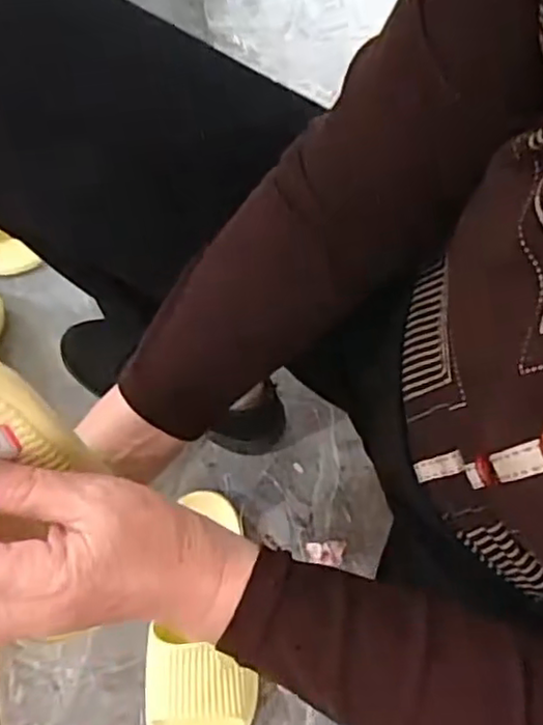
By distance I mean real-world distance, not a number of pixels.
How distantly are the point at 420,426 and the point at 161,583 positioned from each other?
18.1 centimetres

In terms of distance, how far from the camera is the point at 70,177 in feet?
1.425

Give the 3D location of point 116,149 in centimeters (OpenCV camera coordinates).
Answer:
(-10.2, -13.8, 43.9)

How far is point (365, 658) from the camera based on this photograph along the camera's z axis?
0.283 m

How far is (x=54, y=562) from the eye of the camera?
244 mm

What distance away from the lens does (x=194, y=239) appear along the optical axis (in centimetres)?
47.9

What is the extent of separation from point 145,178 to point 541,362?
311 millimetres

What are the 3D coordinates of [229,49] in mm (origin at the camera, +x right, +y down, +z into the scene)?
(-54, -375, 828)

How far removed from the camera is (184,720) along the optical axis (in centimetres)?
60.1

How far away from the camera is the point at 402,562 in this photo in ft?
1.513

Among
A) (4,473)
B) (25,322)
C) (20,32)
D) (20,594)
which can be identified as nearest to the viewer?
(20,594)

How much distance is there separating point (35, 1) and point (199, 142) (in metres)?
0.126

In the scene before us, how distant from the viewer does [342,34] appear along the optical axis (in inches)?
31.04

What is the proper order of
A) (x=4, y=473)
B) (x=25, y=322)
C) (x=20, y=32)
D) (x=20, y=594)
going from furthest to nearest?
(x=25, y=322) → (x=20, y=32) → (x=4, y=473) → (x=20, y=594)

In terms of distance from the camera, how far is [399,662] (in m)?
0.282

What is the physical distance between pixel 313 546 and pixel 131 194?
414 mm

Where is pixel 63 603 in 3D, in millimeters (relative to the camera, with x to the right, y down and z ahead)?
(-79, 91, 244)

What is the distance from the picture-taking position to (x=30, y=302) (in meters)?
0.750

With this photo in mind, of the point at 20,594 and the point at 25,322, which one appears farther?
the point at 25,322

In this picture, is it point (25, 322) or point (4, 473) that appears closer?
point (4, 473)

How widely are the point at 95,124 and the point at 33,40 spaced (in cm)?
5.9

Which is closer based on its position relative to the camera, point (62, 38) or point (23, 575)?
point (23, 575)

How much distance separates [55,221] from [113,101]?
0.279ft
